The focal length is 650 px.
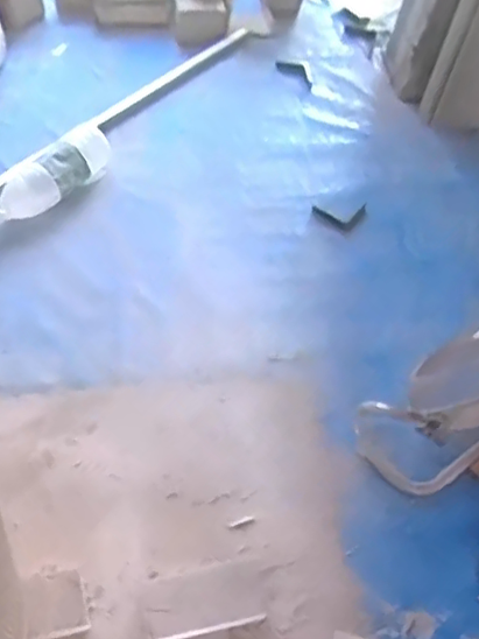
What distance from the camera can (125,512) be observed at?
3.471ft

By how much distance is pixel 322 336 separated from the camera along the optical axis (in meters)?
1.316

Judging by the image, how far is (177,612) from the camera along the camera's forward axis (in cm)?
96.6

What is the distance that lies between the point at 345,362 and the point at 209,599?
0.545 m

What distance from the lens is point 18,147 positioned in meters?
1.582

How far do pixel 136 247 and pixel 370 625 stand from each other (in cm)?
87.2

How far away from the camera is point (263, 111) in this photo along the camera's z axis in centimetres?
170.5

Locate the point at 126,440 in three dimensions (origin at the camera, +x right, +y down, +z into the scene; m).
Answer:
(-0.206, 0.220, 1.155)

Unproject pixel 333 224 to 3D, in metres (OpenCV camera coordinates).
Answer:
(0.203, -0.200, 1.500)

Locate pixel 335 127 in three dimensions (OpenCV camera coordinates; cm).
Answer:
(22.5, -45.3, 169.5)

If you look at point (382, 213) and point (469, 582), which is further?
point (382, 213)

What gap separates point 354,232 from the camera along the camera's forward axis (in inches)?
58.22

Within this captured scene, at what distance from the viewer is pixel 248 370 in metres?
1.274

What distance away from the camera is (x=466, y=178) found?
1.509 metres

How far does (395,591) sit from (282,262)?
2.228 feet

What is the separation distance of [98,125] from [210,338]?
0.569 meters

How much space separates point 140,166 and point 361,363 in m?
0.665

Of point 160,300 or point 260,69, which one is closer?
point 160,300

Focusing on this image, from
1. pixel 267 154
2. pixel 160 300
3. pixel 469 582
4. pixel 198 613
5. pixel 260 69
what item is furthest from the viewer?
pixel 260 69

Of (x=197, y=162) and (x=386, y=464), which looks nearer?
(x=386, y=464)

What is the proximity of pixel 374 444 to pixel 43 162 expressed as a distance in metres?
0.890

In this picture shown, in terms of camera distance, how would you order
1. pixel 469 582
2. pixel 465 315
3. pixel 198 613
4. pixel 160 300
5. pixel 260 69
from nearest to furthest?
pixel 198 613 → pixel 469 582 → pixel 160 300 → pixel 465 315 → pixel 260 69

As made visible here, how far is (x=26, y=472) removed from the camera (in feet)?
3.564
